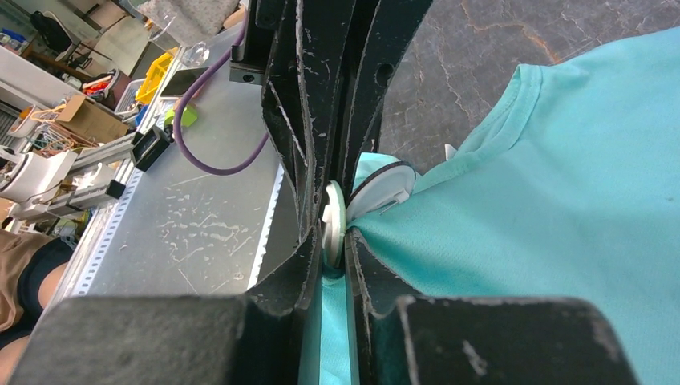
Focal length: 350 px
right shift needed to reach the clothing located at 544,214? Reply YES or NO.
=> YES
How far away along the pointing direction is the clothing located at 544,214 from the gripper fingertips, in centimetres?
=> 5.5cm
